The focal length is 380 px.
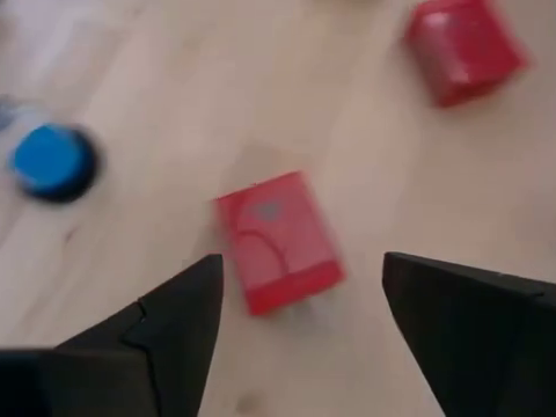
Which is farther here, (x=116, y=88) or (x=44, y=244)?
(x=116, y=88)

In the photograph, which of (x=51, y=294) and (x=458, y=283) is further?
(x=51, y=294)

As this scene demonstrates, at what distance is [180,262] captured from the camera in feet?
0.622

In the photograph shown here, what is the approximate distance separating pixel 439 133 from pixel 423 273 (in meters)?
0.156

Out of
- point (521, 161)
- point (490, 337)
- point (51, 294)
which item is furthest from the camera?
point (521, 161)

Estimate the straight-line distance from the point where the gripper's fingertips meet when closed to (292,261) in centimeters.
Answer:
5.1

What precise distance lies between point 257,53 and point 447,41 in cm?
10.7

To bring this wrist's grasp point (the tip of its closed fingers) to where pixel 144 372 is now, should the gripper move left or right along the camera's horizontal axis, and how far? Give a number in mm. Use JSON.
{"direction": "left", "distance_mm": 30}

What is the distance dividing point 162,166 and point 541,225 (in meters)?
0.206

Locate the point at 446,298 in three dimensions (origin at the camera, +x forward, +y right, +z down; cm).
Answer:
(7.5, 3.4, 1.8)

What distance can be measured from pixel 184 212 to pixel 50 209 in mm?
71

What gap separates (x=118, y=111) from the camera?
214mm

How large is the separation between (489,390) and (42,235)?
0.203 metres

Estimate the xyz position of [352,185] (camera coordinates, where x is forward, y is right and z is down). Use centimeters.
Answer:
(20.5, 4.0, -1.2)

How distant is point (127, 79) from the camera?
22.0cm

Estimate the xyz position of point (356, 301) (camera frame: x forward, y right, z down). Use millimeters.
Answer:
(186, 39, 46)

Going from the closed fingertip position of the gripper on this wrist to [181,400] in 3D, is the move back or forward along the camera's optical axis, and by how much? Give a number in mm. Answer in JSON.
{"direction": "back", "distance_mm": 38}

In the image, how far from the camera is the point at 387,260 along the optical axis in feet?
0.342

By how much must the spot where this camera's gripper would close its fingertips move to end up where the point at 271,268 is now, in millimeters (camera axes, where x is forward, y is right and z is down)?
(50, -12, 7)

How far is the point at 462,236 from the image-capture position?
19.8 centimetres

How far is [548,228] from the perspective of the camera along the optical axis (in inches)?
7.90

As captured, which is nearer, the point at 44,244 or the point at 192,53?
the point at 44,244

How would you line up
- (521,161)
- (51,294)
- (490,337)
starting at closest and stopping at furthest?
(490,337), (51,294), (521,161)

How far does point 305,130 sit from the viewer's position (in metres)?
0.213

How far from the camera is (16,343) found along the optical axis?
0.176 meters

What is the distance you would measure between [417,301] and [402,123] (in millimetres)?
153

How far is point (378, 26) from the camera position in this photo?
23.7 centimetres
